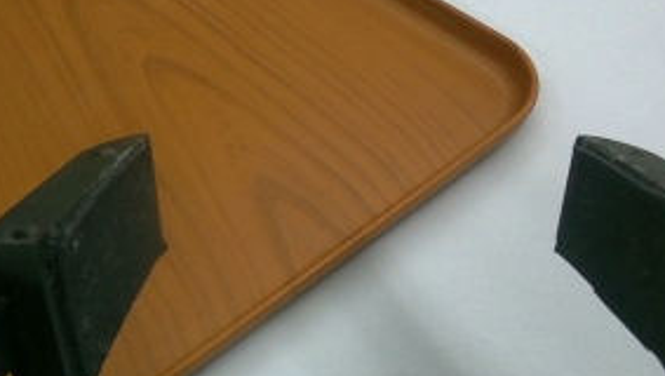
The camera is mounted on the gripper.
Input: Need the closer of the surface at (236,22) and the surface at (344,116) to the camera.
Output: surface at (344,116)
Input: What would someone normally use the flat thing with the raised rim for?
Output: It is normally used for carrying or serving food and drinks.
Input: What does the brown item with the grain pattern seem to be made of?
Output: It seems to be made of wood, or of plastic with a wood-look finish.
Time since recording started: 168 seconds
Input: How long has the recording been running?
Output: 168 seconds
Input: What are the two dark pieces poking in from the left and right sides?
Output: They look like the fingers of a gripper.
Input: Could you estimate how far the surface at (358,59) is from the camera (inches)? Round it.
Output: 9
